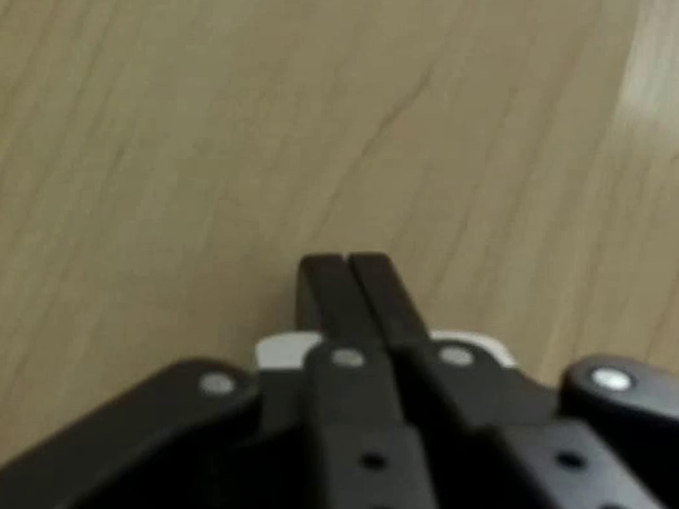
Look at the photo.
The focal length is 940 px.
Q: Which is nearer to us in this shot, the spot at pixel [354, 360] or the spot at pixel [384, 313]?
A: The spot at pixel [354, 360]
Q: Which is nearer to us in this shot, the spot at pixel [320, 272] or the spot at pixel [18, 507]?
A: The spot at pixel [18, 507]
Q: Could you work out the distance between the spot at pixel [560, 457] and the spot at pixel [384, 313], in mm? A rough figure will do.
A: 52 millimetres
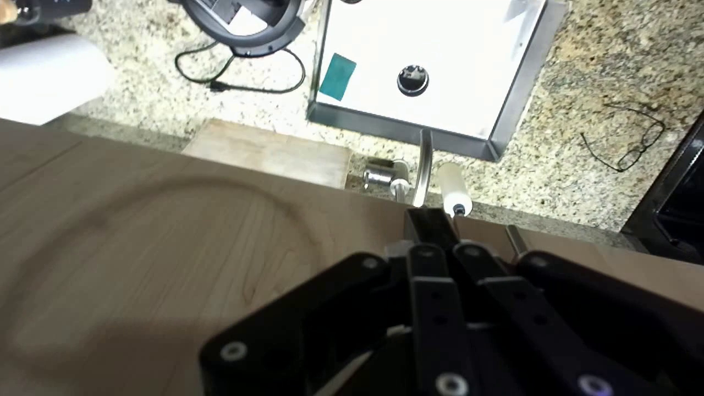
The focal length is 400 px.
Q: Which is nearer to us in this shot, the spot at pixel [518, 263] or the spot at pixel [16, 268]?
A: The spot at pixel [518, 263]
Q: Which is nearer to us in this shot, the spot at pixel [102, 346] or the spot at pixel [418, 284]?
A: The spot at pixel [418, 284]
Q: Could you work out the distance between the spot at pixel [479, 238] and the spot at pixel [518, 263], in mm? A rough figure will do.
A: 286 millimetres
